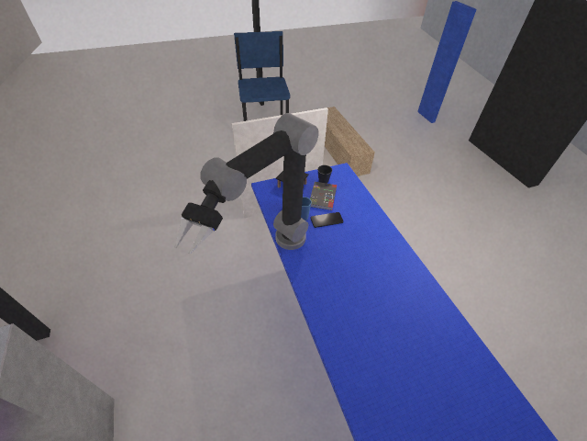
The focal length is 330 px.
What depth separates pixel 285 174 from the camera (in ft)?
4.039

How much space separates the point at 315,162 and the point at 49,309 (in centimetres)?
189.3

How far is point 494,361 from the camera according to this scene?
1161 mm

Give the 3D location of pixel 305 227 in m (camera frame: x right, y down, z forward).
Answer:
(0.055, 0.031, 1.455)

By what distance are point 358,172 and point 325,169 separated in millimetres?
1060

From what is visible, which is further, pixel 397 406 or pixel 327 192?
pixel 327 192

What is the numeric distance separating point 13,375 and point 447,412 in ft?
4.358

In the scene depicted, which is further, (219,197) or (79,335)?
(79,335)

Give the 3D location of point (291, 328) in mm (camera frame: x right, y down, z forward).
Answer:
(-13, 620, 1879)

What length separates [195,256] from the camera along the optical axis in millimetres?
2214

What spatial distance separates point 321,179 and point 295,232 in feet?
1.599

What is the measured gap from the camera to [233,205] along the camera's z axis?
8.399ft

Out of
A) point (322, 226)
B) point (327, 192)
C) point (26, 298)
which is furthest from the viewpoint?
point (26, 298)

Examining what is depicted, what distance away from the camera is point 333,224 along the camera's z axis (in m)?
1.594

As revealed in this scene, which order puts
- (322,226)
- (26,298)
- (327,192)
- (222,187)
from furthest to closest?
1. (26,298)
2. (327,192)
3. (322,226)
4. (222,187)

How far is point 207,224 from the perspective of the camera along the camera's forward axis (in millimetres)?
1017

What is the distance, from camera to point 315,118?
2060 mm

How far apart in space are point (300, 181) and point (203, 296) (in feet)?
3.736

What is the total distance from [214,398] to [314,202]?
1096mm

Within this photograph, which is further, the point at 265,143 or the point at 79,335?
the point at 79,335

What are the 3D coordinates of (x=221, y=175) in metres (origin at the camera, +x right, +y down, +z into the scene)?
(-0.233, -0.147, 1.057)

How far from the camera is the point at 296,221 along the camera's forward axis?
4.600ft

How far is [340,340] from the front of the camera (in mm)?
1204
